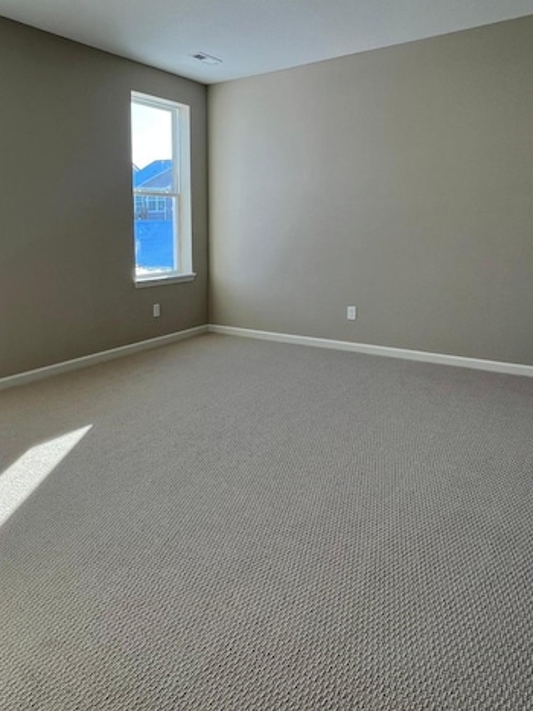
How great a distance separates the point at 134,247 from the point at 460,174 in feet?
8.95

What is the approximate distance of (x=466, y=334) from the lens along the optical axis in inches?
180

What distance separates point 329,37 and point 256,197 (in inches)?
62.7

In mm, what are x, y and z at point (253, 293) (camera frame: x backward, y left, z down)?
(-5452, 171, -660)

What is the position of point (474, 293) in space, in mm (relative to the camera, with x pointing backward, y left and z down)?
(-4479, -1577, -523)

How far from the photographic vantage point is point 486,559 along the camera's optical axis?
6.89 feet

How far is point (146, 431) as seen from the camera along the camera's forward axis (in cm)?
307

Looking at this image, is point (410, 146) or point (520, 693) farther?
point (410, 146)

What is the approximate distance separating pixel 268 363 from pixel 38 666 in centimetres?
328

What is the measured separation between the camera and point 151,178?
487cm

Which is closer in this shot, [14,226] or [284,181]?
[14,226]

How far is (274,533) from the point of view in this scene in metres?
2.16

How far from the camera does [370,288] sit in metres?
4.88

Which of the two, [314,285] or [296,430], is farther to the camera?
[314,285]

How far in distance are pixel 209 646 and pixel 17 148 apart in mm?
3357

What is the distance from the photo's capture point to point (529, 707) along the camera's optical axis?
1526 mm

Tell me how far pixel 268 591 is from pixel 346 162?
384cm

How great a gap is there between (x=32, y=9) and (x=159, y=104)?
1730 mm

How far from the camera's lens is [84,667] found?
1.49 m

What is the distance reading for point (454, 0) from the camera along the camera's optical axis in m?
3.44

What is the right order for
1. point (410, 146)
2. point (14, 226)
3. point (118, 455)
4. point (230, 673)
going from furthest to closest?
point (410, 146), point (14, 226), point (118, 455), point (230, 673)

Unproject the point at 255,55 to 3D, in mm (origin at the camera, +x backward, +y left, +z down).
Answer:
(-4334, 114, -2538)

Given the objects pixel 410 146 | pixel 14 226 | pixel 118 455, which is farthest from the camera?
pixel 410 146
